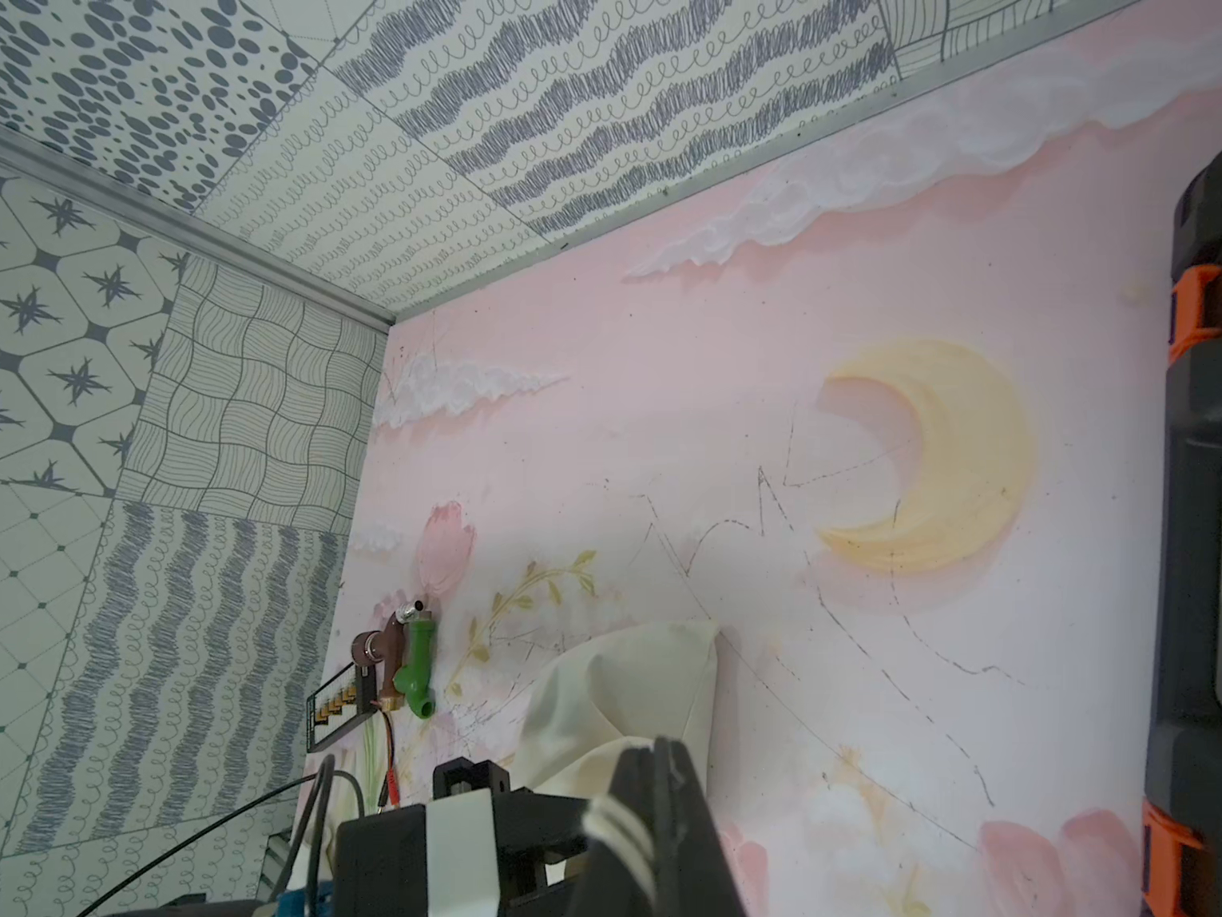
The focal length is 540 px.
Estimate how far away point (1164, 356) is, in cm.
29.2
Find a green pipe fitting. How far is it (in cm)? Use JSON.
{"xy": [411, 676], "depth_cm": 59.7}
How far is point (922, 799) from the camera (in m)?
0.313
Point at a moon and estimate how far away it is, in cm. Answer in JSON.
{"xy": [960, 501], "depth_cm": 33.5}
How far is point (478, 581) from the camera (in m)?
0.598
